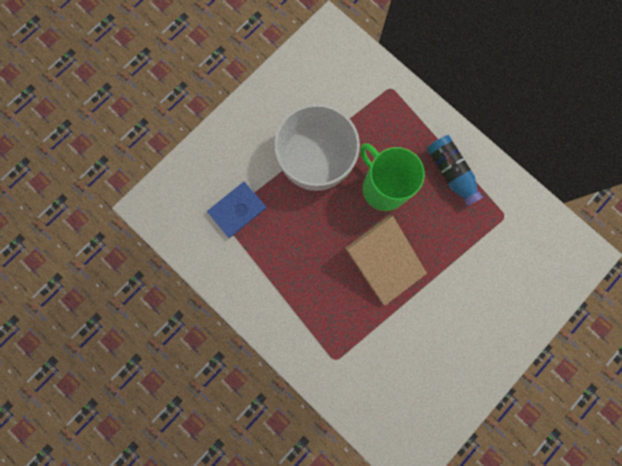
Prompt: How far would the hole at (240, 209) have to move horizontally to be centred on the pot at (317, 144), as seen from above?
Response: Approx. 17.8 centimetres

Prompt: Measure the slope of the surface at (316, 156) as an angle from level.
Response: Approx. 0°

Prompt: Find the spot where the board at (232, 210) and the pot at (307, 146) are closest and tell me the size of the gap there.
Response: Approx. 6.8 centimetres

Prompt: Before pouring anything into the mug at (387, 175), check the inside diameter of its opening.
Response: Approx. 8.8 centimetres

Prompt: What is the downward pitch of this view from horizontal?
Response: Approx. 82°

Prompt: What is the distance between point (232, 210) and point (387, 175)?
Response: Approx. 30.5 centimetres

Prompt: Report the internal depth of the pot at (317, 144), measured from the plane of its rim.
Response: Approx. 7.1 centimetres

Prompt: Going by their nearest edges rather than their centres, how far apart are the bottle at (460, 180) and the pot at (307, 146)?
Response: Approx. 14.0 centimetres

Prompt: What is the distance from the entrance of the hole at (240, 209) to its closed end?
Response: Approx. 0.4 centimetres

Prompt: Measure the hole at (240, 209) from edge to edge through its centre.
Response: Approx. 2.5 centimetres

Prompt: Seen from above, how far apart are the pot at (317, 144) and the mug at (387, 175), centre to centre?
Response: Approx. 14.8 centimetres

